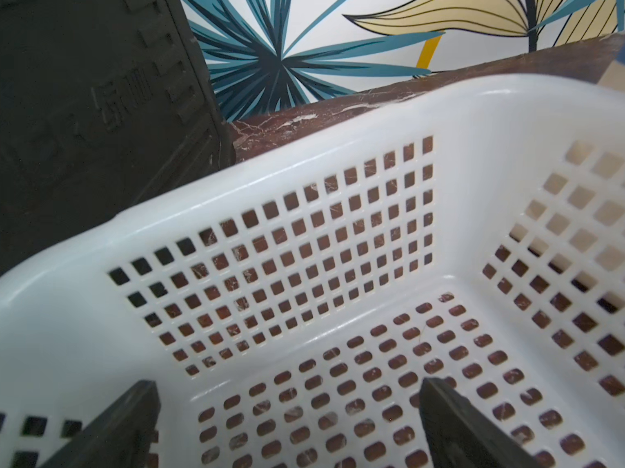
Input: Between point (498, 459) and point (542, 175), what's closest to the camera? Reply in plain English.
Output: Of point (498, 459) and point (542, 175), the shallower in depth is point (498, 459).
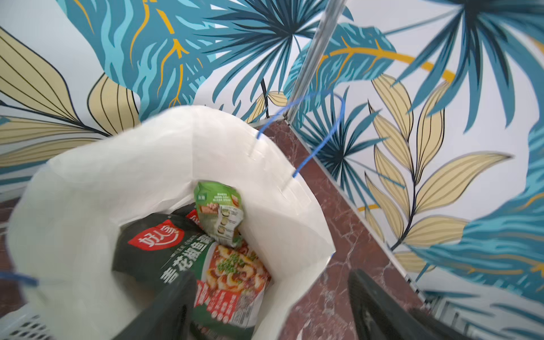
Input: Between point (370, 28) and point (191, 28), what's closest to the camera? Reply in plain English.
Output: Of point (370, 28) and point (191, 28), the shallower in depth is point (191, 28).
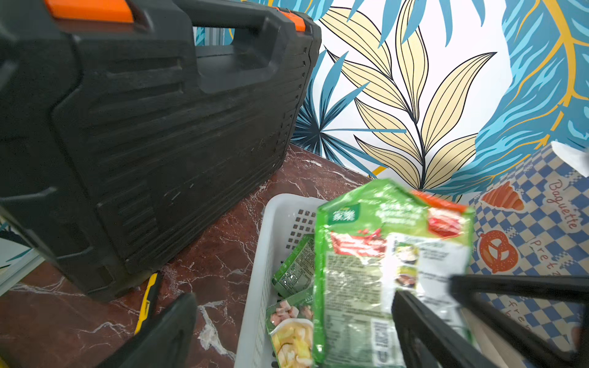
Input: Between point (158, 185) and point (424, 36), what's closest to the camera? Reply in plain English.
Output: Of point (158, 185) and point (424, 36), the shallower in depth is point (158, 185).
